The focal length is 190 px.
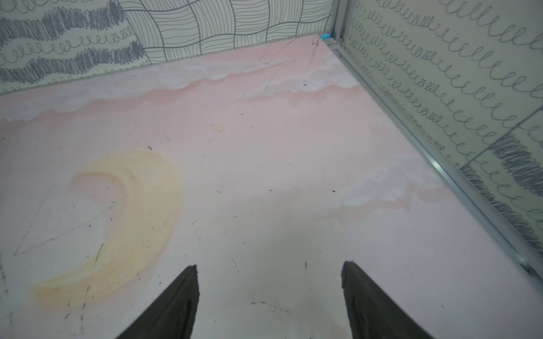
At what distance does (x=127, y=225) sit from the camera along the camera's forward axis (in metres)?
0.190

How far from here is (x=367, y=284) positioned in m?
0.076

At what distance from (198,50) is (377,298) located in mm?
472

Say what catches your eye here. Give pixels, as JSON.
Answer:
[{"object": "metal rail", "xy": [441, 165]}]

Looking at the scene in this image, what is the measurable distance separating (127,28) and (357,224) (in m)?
0.477

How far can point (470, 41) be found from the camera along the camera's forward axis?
20.8 centimetres

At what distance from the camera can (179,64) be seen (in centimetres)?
35.7

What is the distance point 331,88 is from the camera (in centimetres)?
29.9

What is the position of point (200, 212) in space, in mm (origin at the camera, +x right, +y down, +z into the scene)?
(-70, 44, 196)

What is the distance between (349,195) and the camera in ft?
0.658

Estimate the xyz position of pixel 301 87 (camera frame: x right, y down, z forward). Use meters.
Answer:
(0.052, -0.118, 0.304)

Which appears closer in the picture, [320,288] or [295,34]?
[320,288]

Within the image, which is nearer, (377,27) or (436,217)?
(436,217)

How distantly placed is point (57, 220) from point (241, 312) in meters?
0.208

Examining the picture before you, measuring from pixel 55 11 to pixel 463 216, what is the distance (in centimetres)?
61.5

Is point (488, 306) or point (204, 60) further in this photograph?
point (204, 60)

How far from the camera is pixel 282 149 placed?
0.237 metres

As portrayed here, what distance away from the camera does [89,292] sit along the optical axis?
0.161 m
